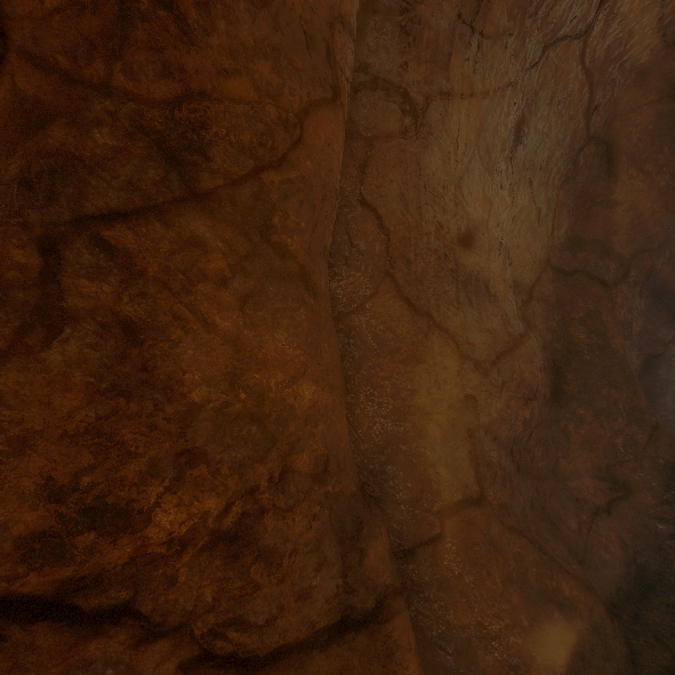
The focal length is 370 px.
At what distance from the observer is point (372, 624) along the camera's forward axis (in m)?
1.74

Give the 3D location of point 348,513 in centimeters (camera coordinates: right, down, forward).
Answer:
(6, 96, 199)

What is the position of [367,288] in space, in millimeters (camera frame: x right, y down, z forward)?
(213, -359, 2697)

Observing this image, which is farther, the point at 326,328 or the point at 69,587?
the point at 326,328

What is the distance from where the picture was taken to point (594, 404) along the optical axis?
13.4 ft

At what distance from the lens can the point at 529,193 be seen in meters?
3.65

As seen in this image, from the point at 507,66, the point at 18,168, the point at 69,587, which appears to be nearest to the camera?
the point at 69,587

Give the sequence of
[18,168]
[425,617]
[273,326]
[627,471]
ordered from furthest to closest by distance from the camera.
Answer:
1. [627,471]
2. [425,617]
3. [273,326]
4. [18,168]

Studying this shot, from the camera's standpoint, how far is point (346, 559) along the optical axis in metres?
1.82

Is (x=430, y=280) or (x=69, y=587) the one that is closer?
(x=69, y=587)

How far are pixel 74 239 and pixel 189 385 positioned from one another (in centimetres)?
68

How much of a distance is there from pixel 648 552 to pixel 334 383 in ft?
12.7

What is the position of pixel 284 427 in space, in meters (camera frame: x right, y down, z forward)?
(-0.26, 0.45, 1.80)

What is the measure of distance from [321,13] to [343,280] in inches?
59.6

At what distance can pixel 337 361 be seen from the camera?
7.56 feet

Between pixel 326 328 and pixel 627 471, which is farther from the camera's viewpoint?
pixel 627 471

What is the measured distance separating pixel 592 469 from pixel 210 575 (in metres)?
4.03

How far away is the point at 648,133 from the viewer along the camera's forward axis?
4022 mm

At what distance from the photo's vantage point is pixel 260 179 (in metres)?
1.80

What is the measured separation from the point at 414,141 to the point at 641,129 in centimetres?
317

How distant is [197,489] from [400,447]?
1.55 m

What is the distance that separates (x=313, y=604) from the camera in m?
1.65

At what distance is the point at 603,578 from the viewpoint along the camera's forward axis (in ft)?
10.5
